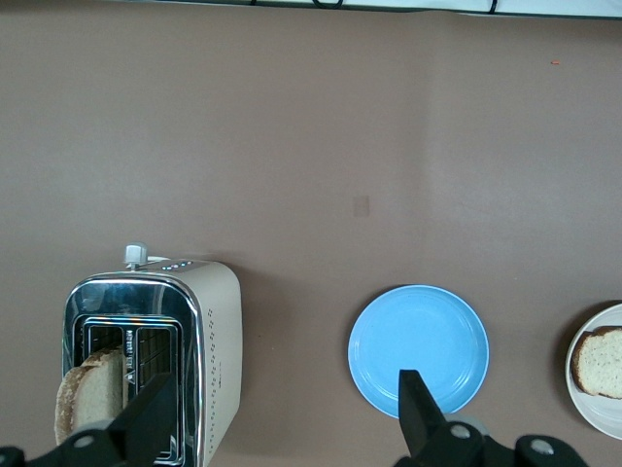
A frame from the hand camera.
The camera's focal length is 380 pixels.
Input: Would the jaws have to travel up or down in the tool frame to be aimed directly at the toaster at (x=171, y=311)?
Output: Down.
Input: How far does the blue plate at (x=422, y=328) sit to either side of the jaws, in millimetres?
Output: Right by 167 millimetres.
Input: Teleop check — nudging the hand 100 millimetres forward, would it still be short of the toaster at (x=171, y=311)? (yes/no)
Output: Yes.
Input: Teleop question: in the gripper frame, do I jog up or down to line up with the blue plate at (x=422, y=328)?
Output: Down.
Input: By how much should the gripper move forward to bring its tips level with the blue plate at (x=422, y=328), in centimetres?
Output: 37.5 centimetres.
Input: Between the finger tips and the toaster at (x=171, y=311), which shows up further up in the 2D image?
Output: The toaster at (x=171, y=311).
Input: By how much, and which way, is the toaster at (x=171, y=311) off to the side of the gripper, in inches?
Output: Left by 5.4 inches.
